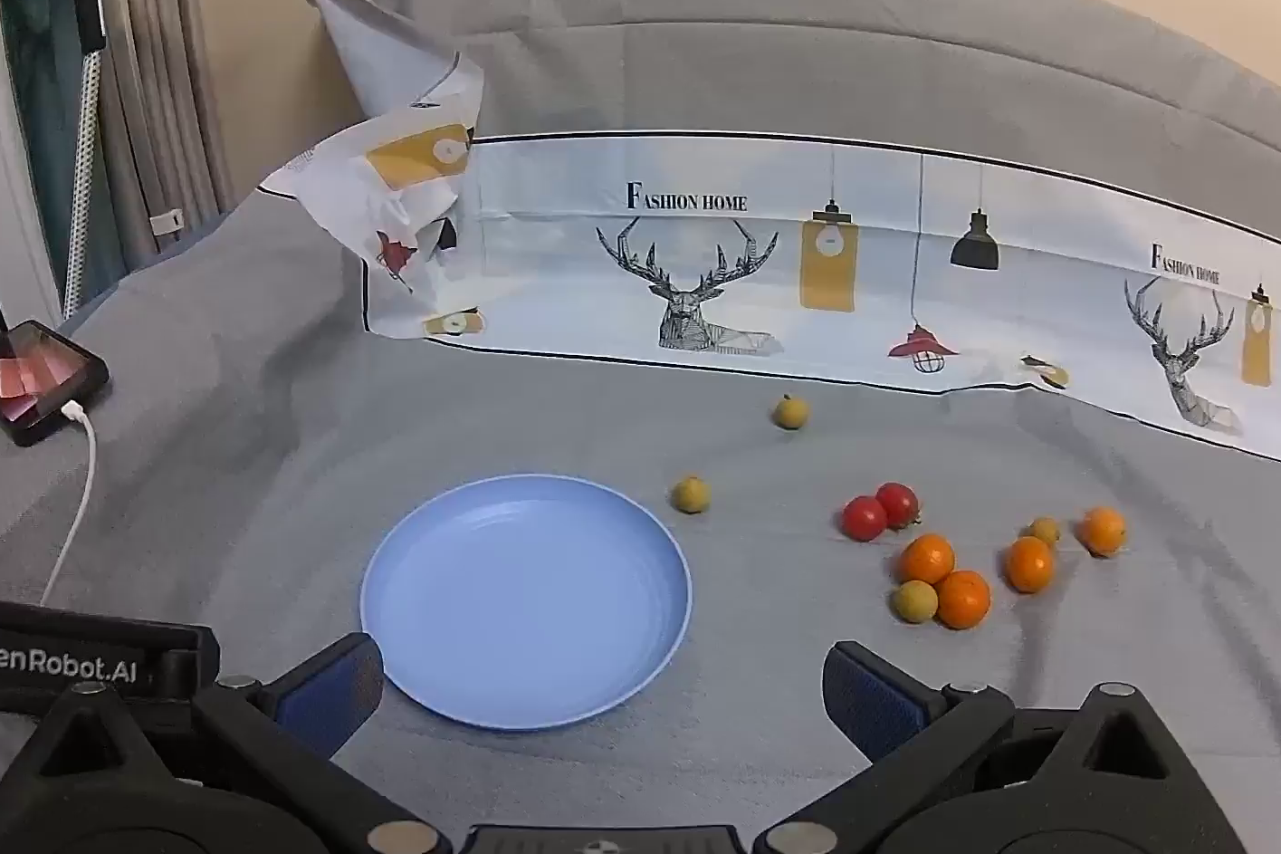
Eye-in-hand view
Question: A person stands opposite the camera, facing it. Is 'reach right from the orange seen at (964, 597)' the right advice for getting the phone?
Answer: Yes.

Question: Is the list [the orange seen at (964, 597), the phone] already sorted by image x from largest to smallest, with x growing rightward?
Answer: Yes.

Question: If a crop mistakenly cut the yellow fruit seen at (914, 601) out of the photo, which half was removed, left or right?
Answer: Right.

